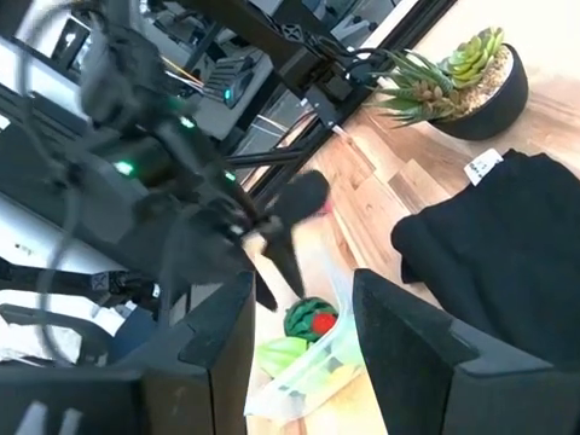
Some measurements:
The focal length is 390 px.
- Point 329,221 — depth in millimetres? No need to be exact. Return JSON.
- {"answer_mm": 581}
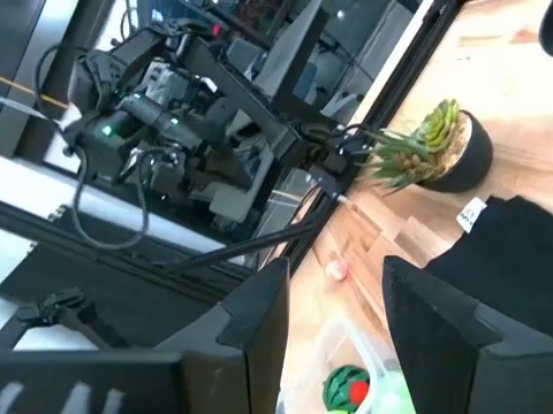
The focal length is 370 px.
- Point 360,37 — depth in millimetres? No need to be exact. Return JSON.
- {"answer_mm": 3413}
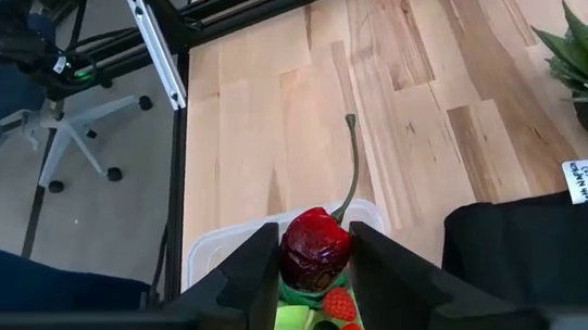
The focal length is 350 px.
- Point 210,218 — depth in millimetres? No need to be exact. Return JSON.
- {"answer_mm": 407}
